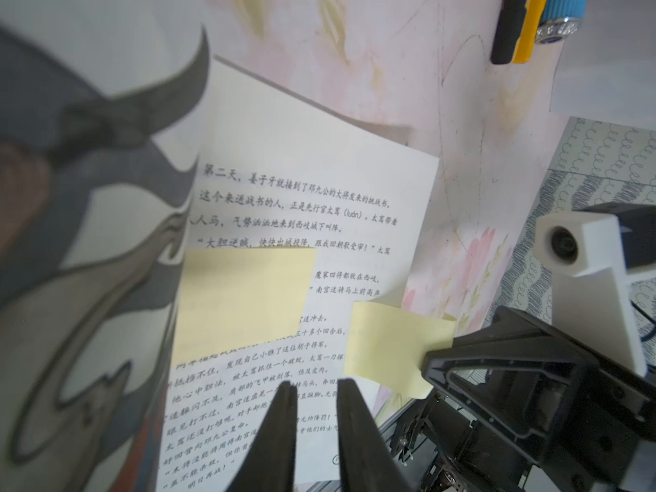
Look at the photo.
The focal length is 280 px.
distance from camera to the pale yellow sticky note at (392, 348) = 8 in
